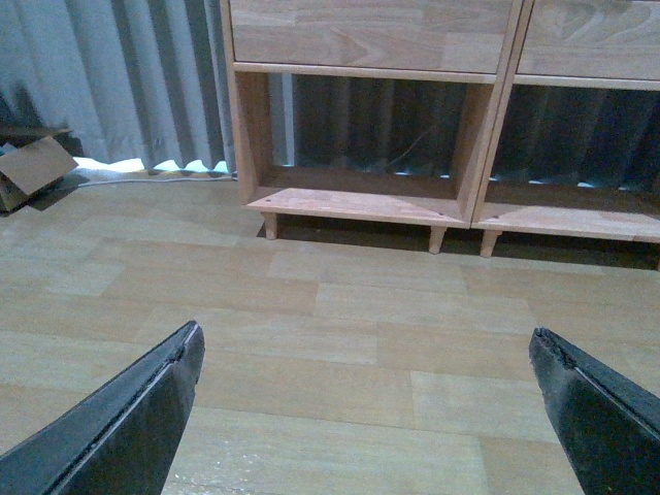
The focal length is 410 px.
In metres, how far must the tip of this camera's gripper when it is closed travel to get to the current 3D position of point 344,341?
0.754

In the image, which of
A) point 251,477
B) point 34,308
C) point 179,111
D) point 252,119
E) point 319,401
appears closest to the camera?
point 251,477

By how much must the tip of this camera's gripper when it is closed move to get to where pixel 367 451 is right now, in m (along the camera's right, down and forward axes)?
(0.051, 0.289, 0.541)

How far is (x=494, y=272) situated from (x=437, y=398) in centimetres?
45.2

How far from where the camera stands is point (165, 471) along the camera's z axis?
0.085 meters

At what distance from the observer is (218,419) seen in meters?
0.681

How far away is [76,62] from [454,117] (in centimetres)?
117.3

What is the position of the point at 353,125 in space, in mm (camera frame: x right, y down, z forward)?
(73, -395, 1268)

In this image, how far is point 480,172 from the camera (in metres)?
0.983

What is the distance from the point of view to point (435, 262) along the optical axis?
42.82 inches

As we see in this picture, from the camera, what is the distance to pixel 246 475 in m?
0.603

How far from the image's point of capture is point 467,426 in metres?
0.683

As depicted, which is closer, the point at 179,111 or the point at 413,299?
the point at 413,299

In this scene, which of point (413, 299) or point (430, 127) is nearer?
point (413, 299)

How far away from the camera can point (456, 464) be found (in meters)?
0.628

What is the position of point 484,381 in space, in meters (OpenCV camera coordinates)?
(0.288, 0.238, 0.765)

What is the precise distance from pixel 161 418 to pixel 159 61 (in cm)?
141.7

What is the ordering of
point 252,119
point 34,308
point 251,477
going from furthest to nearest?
1. point 252,119
2. point 34,308
3. point 251,477

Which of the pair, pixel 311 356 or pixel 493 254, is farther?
pixel 493 254

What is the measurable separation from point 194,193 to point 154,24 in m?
0.511

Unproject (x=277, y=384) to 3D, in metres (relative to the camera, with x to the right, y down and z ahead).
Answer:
(-0.094, 0.237, 0.747)

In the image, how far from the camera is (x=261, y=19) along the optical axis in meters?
0.839

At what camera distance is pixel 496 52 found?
0.818 m

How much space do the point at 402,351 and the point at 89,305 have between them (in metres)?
0.687

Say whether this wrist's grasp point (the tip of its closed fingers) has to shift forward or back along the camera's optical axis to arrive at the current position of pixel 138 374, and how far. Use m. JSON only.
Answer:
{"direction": "back", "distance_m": 0.023}

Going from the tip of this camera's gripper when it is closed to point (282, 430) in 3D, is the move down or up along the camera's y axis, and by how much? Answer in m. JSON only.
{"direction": "down", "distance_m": 0.267}

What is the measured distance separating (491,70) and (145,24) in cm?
98.8
